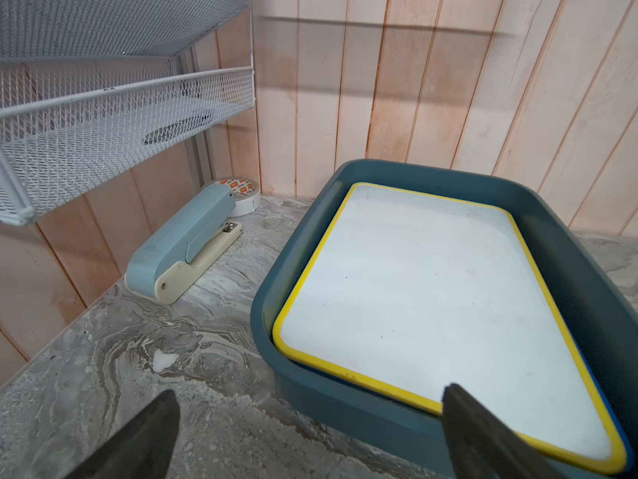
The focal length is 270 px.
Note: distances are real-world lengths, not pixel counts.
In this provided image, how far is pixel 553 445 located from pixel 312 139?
404mm

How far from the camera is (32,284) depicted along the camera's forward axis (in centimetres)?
24.5

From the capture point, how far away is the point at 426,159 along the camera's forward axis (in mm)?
428

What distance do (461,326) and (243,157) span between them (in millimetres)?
397

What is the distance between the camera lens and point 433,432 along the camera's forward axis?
118 mm

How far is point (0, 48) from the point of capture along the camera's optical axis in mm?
180

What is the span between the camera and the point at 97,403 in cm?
18.7

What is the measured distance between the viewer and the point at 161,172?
40.3 cm

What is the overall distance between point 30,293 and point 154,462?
27.9 cm

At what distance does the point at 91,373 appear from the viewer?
0.670 feet

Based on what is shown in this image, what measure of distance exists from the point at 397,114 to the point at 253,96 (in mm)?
214

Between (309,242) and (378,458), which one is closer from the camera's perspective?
(378,458)

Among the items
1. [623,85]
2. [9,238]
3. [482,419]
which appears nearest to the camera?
[482,419]

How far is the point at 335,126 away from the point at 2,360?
440mm

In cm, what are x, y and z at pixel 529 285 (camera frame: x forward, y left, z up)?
(24.4, -18.7, -3.9)

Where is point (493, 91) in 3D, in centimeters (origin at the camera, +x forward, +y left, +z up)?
(37.5, -23.7, 18.8)

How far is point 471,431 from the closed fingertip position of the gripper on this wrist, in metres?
0.050

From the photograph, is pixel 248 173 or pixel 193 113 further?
pixel 248 173

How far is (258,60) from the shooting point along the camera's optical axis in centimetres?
37.9

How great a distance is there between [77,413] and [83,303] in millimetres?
149

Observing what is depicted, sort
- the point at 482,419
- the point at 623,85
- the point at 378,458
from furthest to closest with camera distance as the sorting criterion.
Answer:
1. the point at 623,85
2. the point at 378,458
3. the point at 482,419

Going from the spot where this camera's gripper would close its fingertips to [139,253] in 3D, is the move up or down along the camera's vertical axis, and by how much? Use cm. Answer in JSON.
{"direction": "up", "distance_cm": 4.0}

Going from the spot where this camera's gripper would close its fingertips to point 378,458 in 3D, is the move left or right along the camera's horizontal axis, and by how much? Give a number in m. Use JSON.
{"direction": "right", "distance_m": 0.041}

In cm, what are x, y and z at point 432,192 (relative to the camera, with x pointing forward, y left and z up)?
(38.1, -15.8, 6.1)

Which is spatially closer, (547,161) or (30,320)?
(30,320)

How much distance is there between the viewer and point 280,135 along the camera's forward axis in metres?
0.431

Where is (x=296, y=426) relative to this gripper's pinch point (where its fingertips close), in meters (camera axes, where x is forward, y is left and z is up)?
(0.088, 0.013, -0.069)
